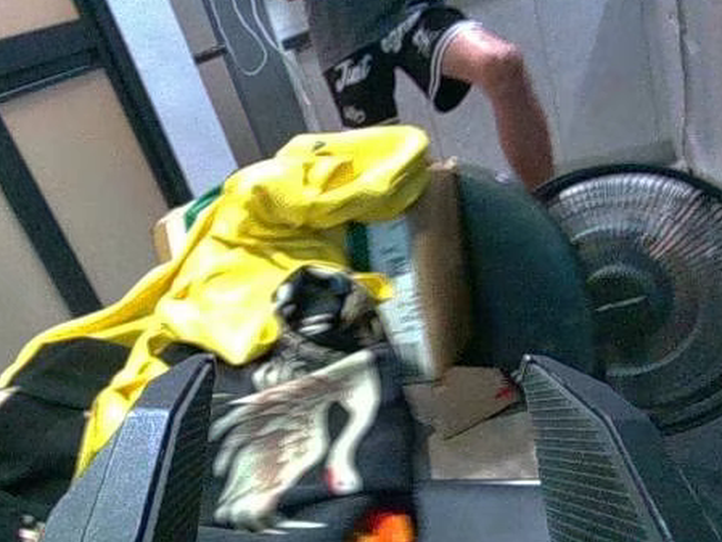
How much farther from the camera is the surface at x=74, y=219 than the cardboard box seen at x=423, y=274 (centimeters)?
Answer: 62.1 centimeters
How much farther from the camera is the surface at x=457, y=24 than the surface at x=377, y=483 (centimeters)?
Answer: 101.9 centimeters
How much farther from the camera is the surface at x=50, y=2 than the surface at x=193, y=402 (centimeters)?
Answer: 100.6 centimeters
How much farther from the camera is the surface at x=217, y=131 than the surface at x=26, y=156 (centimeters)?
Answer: 40.3 centimeters
